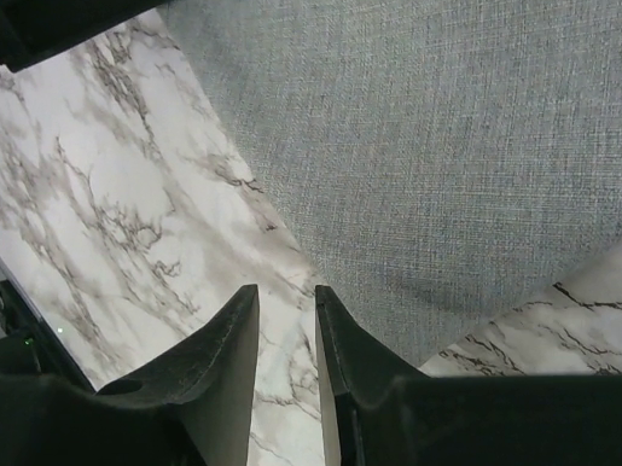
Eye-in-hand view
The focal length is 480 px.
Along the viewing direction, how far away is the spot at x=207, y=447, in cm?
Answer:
7.5 cm.
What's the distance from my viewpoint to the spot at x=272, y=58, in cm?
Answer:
20.3 cm.
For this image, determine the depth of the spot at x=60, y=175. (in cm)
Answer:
39.2 cm.
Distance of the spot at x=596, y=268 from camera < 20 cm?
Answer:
Yes.
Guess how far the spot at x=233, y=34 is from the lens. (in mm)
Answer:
214 mm.
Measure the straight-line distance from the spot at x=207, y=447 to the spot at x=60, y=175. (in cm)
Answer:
37.9 cm.
